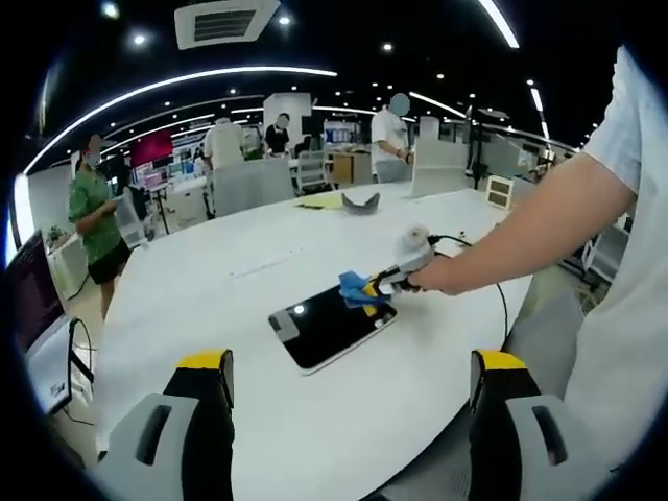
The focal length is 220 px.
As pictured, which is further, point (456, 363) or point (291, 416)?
point (456, 363)

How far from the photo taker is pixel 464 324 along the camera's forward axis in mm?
413

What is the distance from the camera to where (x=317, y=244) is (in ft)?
2.38

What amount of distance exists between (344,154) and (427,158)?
3.84 metres

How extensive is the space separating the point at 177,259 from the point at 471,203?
1606 mm

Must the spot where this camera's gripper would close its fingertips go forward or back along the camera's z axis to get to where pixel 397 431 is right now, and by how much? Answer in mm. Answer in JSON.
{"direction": "forward", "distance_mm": 112}

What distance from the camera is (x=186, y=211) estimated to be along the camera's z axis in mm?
2142

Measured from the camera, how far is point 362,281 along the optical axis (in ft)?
1.63

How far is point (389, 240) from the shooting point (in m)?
0.76

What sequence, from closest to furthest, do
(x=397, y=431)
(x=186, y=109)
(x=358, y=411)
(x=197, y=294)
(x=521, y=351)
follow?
(x=397, y=431) < (x=358, y=411) < (x=521, y=351) < (x=197, y=294) < (x=186, y=109)

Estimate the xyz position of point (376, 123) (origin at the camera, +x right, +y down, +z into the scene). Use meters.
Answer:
(0.231, -1.073, 1.553)

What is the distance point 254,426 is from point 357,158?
196.85 inches

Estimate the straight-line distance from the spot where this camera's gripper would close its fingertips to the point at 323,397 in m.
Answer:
0.24

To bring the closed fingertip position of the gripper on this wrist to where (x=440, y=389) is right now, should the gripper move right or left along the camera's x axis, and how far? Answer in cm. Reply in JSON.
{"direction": "right", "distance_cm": 15.4}

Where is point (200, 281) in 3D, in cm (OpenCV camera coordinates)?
(-42.3, 7.1, 53.6)

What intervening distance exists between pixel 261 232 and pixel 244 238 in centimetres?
7.6

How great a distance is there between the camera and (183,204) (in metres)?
2.08

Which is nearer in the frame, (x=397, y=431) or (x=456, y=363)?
(x=397, y=431)

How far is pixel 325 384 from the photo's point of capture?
0.31 m

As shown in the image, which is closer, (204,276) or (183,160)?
(204,276)

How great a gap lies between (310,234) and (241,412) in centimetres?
63.4

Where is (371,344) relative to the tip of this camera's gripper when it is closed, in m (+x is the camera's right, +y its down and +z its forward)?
(0.045, 0.111, 0.258)

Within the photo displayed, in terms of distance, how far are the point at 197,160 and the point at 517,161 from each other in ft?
26.82

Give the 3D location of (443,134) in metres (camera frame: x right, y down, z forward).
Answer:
(2.649, -3.403, 5.075)

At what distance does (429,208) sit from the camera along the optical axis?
1097mm

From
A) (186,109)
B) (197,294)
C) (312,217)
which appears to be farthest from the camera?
(186,109)

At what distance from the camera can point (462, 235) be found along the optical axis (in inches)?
28.33
